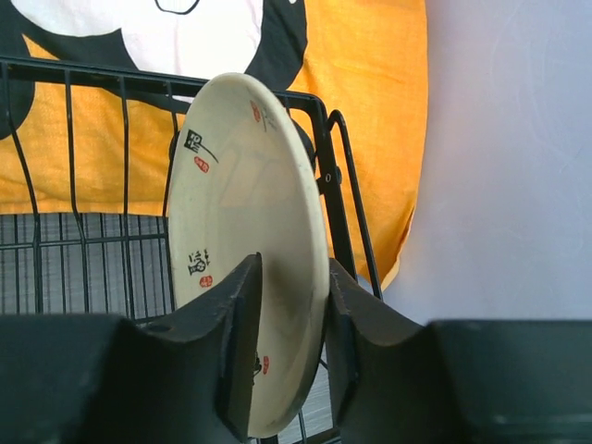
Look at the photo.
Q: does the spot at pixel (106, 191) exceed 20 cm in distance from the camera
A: Yes
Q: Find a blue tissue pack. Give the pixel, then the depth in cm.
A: I don't see the blue tissue pack anywhere in the frame.
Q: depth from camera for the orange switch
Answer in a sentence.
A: The camera can't see the orange switch from here.
